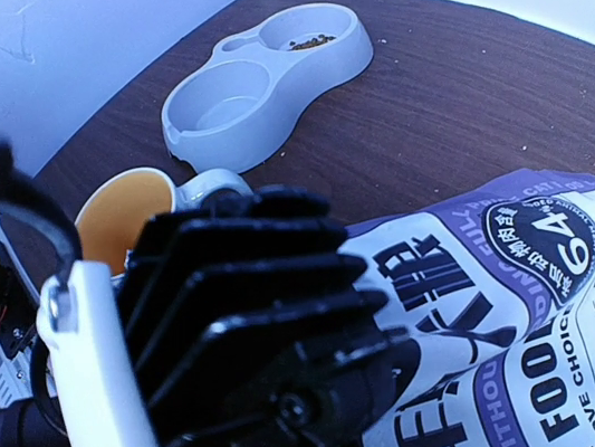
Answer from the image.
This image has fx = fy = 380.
What's the depth of point x=136, y=5 in this frame?
55.6 cm
point x=384, y=189 or point x=160, y=153 nearer to camera
Point x=384, y=189
Please report how much more distance separates the camera from point x=162, y=97 than from point x=472, y=53.
8.7 cm
Camera distance of point x=270, y=158?
39.3 cm
